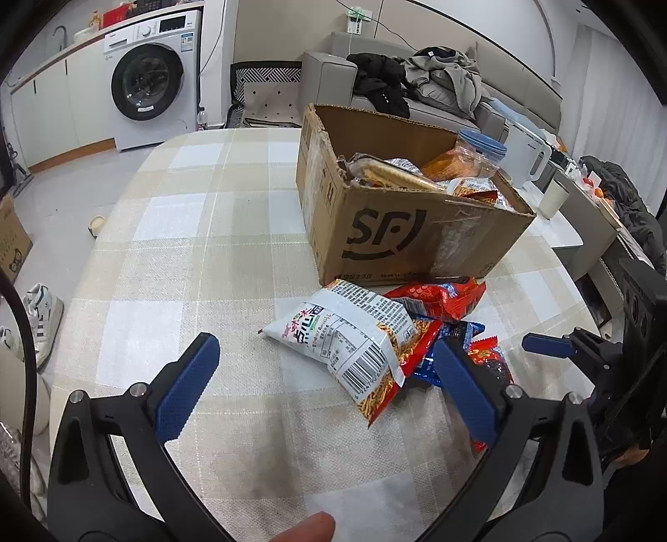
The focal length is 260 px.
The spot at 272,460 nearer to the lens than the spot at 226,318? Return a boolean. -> True
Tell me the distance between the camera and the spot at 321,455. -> I'd say 0.153 metres.
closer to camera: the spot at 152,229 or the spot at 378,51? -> the spot at 152,229
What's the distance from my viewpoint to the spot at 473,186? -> 0.223 metres from the camera.
